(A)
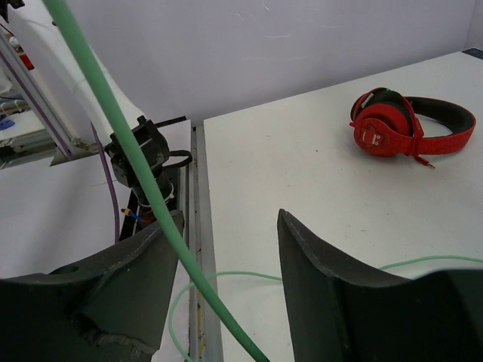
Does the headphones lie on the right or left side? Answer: right
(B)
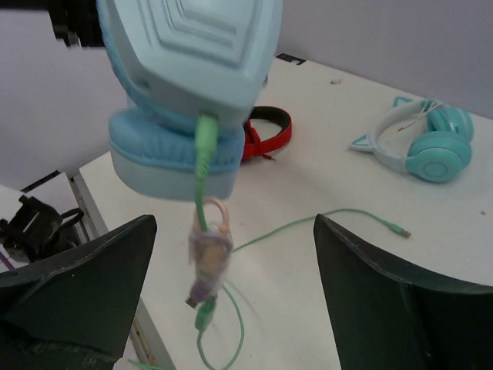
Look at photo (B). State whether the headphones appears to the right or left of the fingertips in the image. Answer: right
